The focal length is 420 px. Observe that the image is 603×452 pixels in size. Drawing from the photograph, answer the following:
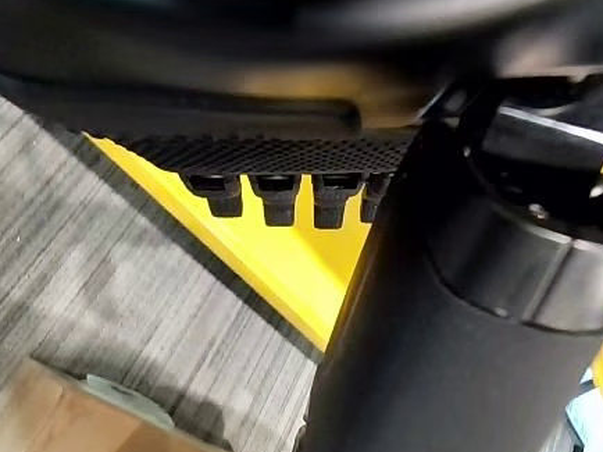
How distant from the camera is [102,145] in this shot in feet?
1.595

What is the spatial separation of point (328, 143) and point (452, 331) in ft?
0.137

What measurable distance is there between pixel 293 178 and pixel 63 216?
579 mm

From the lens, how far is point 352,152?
3.39 inches

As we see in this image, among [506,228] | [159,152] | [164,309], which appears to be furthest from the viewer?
[164,309]

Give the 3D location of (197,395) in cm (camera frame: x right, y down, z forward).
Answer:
(-17.9, 29.5, 71.6)

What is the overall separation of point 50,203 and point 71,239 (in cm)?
5.5

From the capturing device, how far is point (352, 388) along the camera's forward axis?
7.9cm

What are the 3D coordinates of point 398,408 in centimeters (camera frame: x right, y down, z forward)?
(1.7, 3.3, 7.3)

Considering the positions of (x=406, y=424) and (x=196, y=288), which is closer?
(x=406, y=424)

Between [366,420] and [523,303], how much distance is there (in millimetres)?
37

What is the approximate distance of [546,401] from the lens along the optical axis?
0.225ft

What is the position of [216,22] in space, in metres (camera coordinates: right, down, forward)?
(-0.010, -0.023, 0.050)

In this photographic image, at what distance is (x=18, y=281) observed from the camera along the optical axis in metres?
0.560

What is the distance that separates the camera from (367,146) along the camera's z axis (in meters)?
0.083

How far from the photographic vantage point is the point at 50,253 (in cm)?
58.8

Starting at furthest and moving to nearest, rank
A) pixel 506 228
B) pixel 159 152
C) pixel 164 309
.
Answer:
pixel 164 309 → pixel 159 152 → pixel 506 228

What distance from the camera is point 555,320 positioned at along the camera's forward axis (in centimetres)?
6.1

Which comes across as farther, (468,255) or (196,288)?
(196,288)

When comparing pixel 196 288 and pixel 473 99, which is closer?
pixel 473 99

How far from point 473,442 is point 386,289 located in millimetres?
32

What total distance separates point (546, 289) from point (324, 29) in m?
0.046

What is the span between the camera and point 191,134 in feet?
0.225
